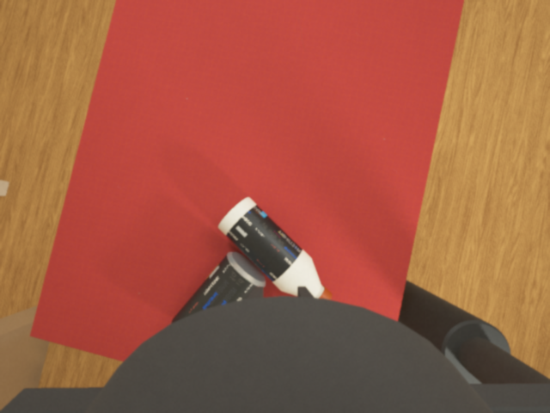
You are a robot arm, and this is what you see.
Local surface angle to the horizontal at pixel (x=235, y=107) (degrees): 0
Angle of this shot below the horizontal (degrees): 86
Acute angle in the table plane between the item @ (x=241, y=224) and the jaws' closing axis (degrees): 45
